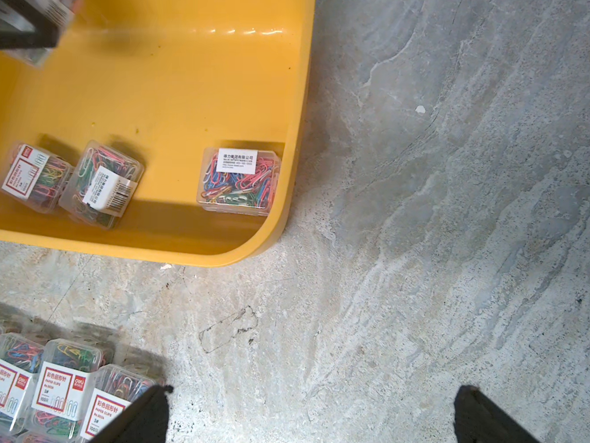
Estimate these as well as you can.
Input: Which of the two, the point at <105, 133> or the point at <362, 204>, is further from the camera?
Output: point at <105, 133>
Input: What's the depth to the point at <177, 320>? [cm] Roughly is fine.
Output: 27
Input: Depth ordering question: the point at <49, 63> in front of the point at <441, 80> relative to the camera?
Output: no
Input: Estimate, in the real 3D scene, the distance from the point at <472, 414> to the point at <177, 320>. [cm] Roughly is fine.
Output: 25
